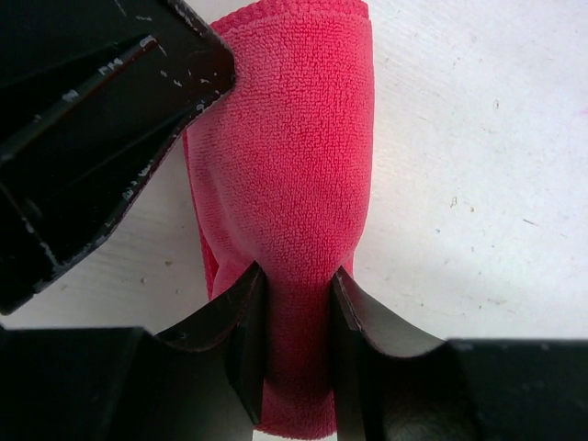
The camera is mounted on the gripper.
From the camera's viewpoint, the closer of the point at (514, 162) and the point at (259, 222) is the point at (259, 222).
From the camera's viewpoint, the closer of the pink-red towel at (294, 165) and the point at (412, 242) is the pink-red towel at (294, 165).
From the camera's viewpoint, the closer of the point at (326, 78) and the point at (227, 408) is the point at (227, 408).
From the camera's viewpoint, the closer of the point at (165, 404) and the point at (230, 50) is the point at (165, 404).
Straight-line distance, the point at (259, 222) to the pink-red towel at (294, 165): 2.2 cm.
Between the point at (326, 78) and the point at (412, 242), the distance is 13.6 cm.
